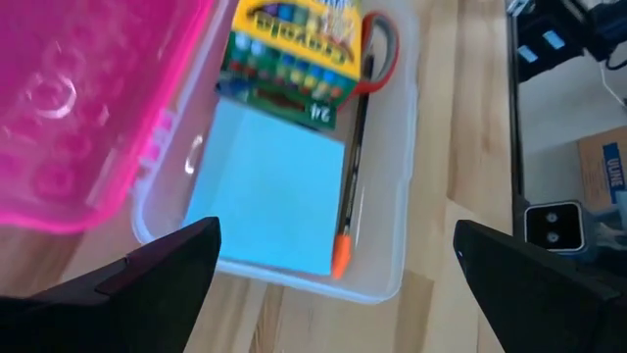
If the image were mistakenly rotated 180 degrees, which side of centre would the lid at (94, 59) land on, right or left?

right

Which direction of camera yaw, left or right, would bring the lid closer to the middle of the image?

left

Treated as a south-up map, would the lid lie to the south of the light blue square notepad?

yes

